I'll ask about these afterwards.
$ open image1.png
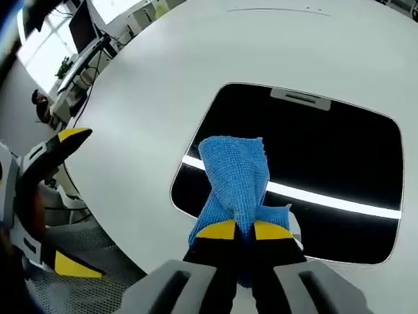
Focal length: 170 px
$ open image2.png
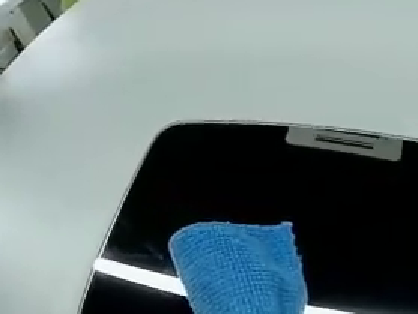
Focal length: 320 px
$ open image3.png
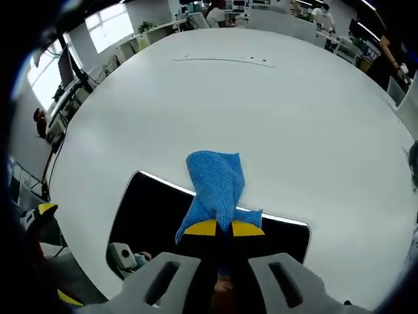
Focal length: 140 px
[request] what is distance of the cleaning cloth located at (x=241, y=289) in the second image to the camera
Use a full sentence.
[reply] The range from the camera to the cleaning cloth located at (x=241, y=289) in the second image is 4.1 inches.
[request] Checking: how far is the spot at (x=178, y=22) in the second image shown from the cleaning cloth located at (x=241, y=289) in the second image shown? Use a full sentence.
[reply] The distance separating the spot at (x=178, y=22) in the second image shown and the cleaning cloth located at (x=241, y=289) in the second image shown is roughly 13.8 inches.
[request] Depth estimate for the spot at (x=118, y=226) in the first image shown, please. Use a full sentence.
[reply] The spot at (x=118, y=226) in the first image shown sits 7.2 inches from the camera.
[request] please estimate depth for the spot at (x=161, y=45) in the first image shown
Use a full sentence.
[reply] The spot at (x=161, y=45) in the first image shown is at a depth of 13.6 inches.
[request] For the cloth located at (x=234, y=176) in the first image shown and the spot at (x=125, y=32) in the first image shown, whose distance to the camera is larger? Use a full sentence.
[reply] When the cloth located at (x=234, y=176) in the first image shown and the spot at (x=125, y=32) in the first image shown are compared by camera distance, the farther is the spot at (x=125, y=32) in the first image shown.
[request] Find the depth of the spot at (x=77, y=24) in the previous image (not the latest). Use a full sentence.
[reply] The camera sees the spot at (x=77, y=24) in the previous image (not the latest) at a depth of 22.2 inches.
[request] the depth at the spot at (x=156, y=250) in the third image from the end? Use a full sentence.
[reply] The depth at the spot at (x=156, y=250) in the third image from the end is 6.1 inches.
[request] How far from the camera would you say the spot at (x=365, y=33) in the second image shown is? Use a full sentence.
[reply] The spot at (x=365, y=33) in the second image shown has a depth from the camera of 10.1 inches.
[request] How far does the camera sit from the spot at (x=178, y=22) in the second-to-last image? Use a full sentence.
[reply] The spot at (x=178, y=22) in the second-to-last image appears at a camera distance of 14.7 inches.
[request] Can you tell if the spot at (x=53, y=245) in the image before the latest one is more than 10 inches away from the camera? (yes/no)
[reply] No.
